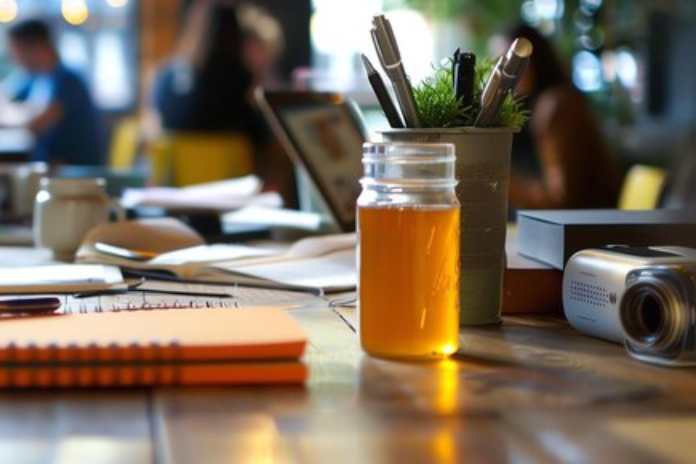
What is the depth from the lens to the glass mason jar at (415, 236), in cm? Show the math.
Opposite edges: (408, 142), (408, 359)
True span across the line of sight ≈ 17.5 cm
Span in the image = 359 - 142 = 217 px
Focal length ≈ 1230 px
Depth = focal length * true span / span in the image = 1230 * 17.5 / 217 = 99.2 cm
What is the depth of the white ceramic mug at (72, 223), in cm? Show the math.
Opposite edges: (71, 177), (71, 262)
True span across the line of sight ≈ 11.7 cm
Span in the image = 262 - 177 = 85 px
Depth = focal length * true span / span in the image = 1230 * 11.7 / 85 = 169.3 cm
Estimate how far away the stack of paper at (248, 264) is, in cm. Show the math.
Opposite edges: (85, 260), (356, 251)
True span across the line of sight ≈ 33.3 cm
Span in the image = sqrt((356 - 85)^2 + (260 - 251)^2) = 271 px
Depth = focal length * true span / span in the image = 1230 * 33.3 / 271 = 151.1 cm
